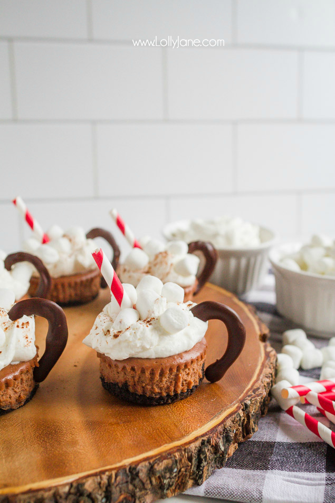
<question>Tell me the distance from the viewpoint to the mini marshmallow @ [279, 396].</question>
<answer>41.6 cm</answer>
<question>Tell me the distance from the viewpoint to the paper straw @ [112, 278].</question>
<answer>39.3 cm</answer>
<question>Tell me the distance from the viewpoint to the white ceramic bowl @ [235, 261].</question>
<answer>57.0 cm</answer>
<question>Tell me the distance from the viewpoint to the hot cocoa cheesecake dessert @ [159, 342].</question>
<answer>38.3 cm</answer>
<question>Tell me the distance from the viewpoint to the surface at [108, 29].</question>
<answer>69.7 cm</answer>
